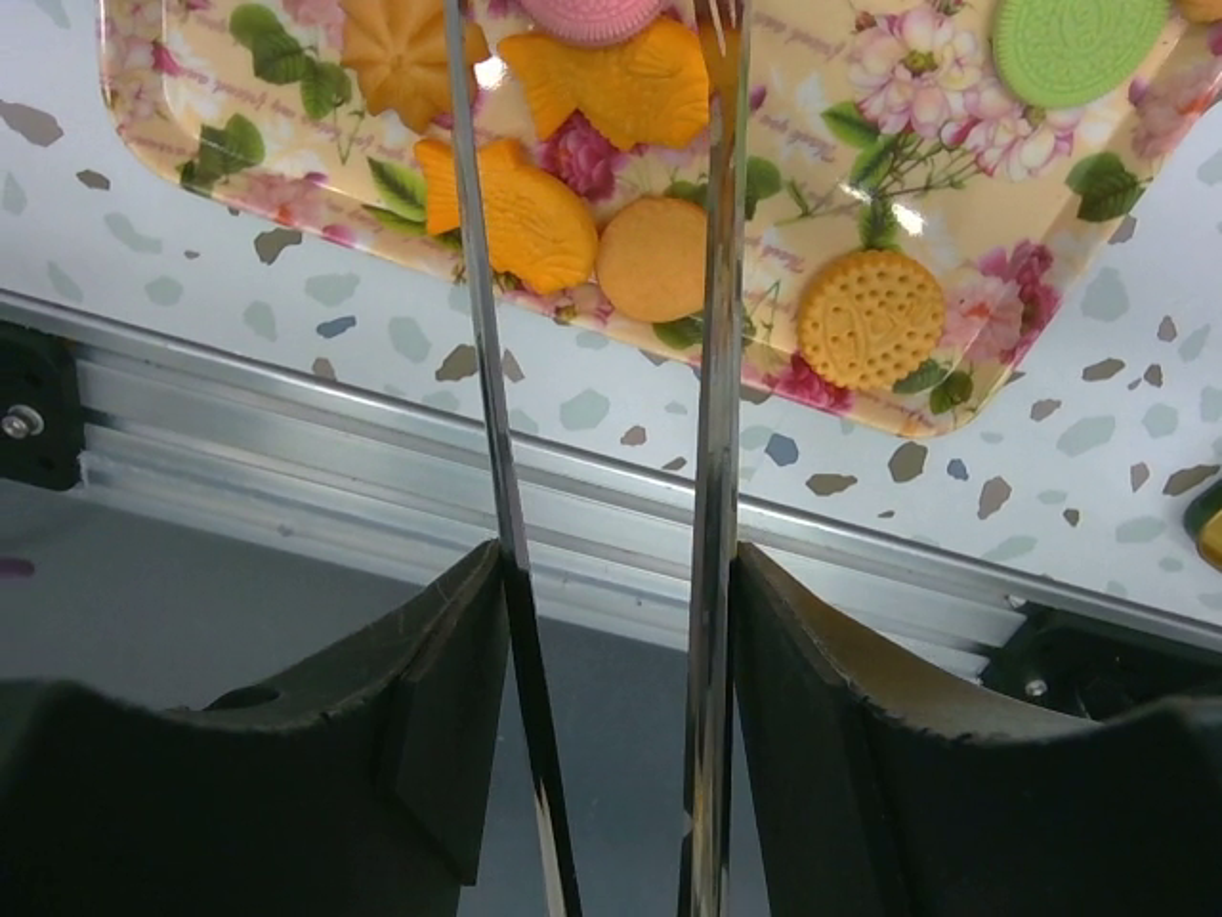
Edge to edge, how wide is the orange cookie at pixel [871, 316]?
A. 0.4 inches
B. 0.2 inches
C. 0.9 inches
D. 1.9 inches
D
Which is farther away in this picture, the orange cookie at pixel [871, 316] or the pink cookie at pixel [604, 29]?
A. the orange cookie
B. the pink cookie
A
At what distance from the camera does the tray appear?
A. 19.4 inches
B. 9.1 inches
B
